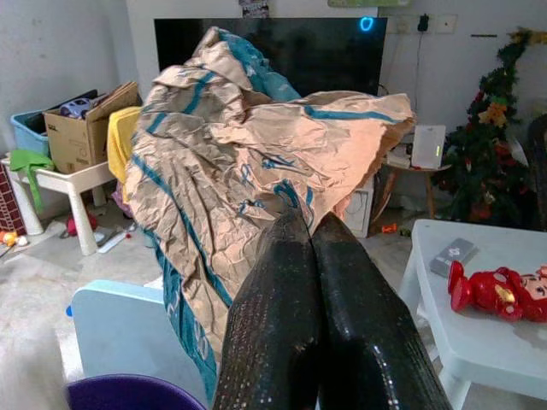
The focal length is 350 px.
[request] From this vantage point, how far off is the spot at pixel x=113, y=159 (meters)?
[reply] 1.431
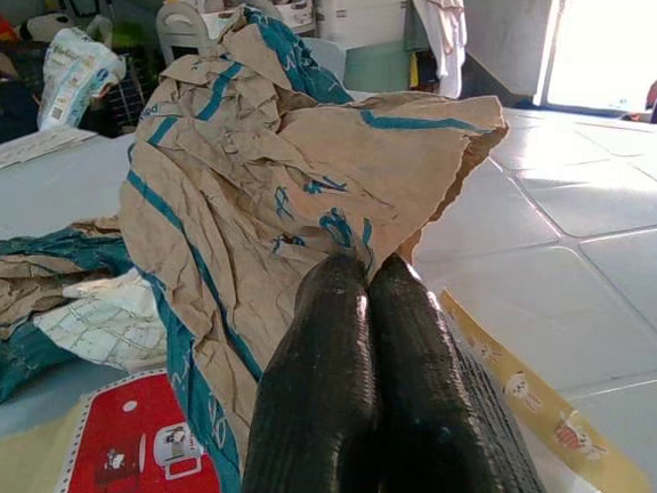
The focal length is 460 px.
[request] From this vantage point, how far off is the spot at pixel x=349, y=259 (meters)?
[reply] 0.094
